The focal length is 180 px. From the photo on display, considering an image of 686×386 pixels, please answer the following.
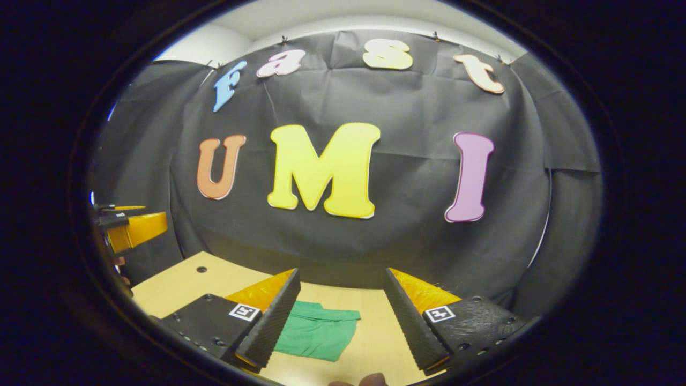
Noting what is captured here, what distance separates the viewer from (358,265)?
0.52 m

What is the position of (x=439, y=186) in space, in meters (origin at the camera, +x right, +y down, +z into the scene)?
(0.271, -0.037, 0.434)

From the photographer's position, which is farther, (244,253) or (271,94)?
(244,253)

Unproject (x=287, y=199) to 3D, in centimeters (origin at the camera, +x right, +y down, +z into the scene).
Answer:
(-17.3, 0.6, 50.8)

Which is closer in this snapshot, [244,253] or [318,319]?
[318,319]

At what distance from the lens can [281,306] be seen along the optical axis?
0.09 meters

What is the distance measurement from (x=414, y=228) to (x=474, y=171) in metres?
0.27

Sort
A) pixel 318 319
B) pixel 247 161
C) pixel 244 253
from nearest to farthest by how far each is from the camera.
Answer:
pixel 318 319 < pixel 247 161 < pixel 244 253

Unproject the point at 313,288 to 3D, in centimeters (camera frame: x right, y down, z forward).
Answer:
(-11.5, 39.1, 56.6)

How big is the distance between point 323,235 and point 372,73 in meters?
0.66

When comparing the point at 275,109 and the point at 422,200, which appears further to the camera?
the point at 275,109

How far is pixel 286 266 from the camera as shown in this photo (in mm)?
559

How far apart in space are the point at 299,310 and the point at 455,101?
0.96 metres

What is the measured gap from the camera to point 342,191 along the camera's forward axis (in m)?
0.48

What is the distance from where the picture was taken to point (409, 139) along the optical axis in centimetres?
44.3

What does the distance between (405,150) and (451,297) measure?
44.6 cm

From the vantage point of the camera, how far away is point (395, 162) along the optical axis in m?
0.45

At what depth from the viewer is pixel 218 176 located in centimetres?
54.5

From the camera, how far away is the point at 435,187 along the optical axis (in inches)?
17.19

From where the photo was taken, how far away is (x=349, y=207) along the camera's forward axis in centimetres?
48.1

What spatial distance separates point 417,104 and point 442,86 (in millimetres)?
180

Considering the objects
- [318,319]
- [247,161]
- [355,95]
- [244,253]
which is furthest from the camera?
[244,253]

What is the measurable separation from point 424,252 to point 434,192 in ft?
0.72
